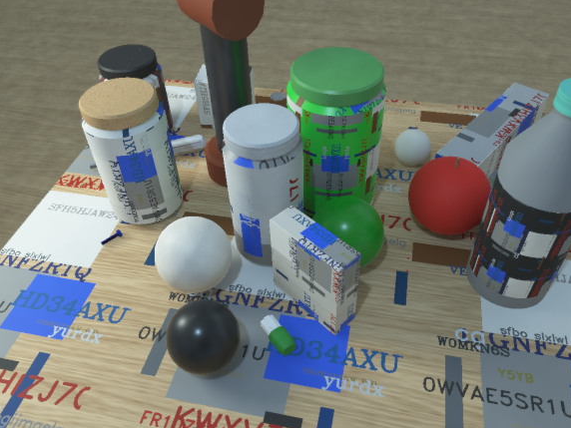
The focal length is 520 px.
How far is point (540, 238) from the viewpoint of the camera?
38.1cm

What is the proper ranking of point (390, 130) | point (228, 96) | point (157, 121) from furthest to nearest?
point (390, 130), point (228, 96), point (157, 121)

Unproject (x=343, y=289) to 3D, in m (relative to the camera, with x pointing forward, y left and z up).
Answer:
(0.391, -0.044, -0.057)

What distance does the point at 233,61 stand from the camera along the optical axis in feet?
1.551

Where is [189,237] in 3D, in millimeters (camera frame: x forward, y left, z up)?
(422, 79, -20)

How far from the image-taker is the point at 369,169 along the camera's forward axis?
0.480 meters

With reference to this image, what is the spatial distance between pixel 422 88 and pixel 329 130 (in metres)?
2.053

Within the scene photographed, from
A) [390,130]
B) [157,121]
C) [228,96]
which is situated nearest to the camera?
[157,121]

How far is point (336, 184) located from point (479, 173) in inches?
5.12

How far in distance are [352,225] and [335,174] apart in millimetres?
59

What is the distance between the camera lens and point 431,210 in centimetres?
46.8

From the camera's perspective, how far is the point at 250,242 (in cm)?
46.2

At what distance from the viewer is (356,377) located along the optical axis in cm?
40.0

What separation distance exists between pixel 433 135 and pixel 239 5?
0.300 meters

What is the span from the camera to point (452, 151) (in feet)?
1.735

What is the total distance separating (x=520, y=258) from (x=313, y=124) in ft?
0.644

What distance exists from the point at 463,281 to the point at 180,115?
40.9cm

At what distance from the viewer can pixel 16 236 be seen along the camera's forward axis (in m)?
0.521

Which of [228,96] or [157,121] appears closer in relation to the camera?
[157,121]

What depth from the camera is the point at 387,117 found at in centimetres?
65.3

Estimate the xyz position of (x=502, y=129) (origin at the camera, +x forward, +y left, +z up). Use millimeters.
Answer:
(553, -233, 91)
